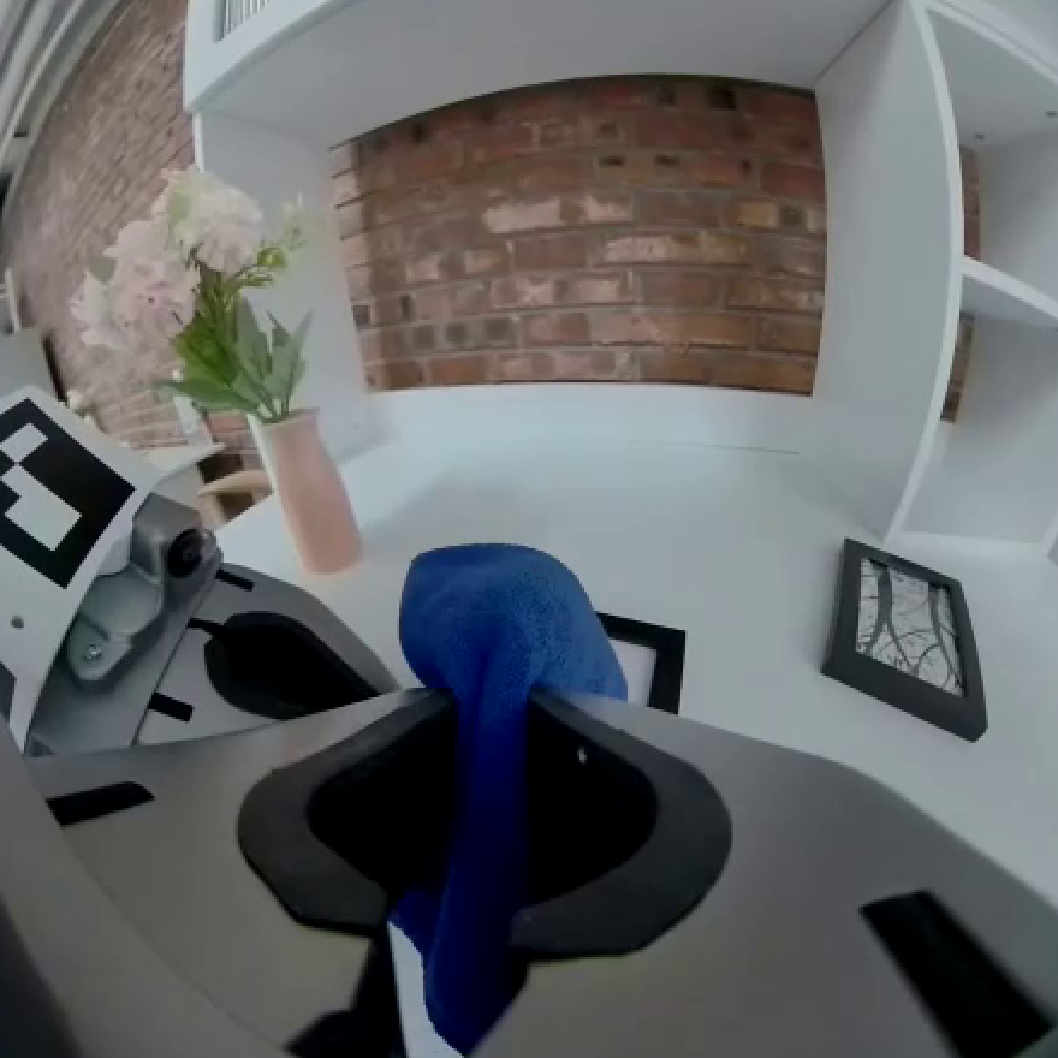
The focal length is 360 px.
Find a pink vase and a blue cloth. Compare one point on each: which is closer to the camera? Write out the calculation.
Pink vase: at (306, 477), depth ~ 25.8 cm
Blue cloth: at (498, 623), depth ~ 10.6 cm
Compare the depths: 10.6 < 25.8
Closer: blue cloth
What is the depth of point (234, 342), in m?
0.189
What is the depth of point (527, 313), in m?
0.533
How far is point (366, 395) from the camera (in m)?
0.599
